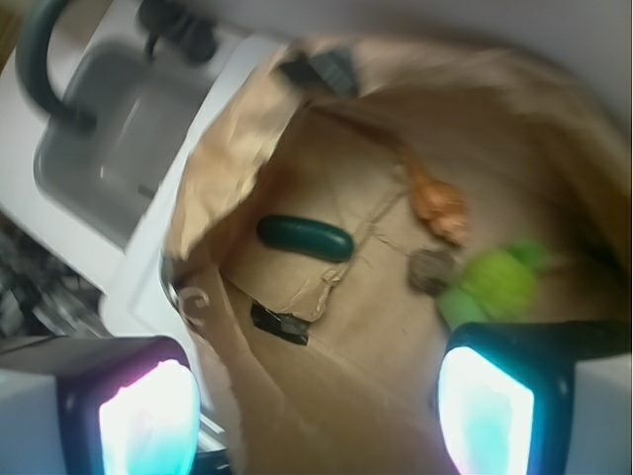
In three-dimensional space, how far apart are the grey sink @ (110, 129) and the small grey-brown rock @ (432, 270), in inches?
12.6 inches
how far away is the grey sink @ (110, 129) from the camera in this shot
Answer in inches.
12.3 inches
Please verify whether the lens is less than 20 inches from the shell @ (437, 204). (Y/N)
Y
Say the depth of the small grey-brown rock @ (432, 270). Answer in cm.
21.2 centimetres
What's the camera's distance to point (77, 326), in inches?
11.4 inches
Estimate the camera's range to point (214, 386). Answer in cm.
12.6 centimetres
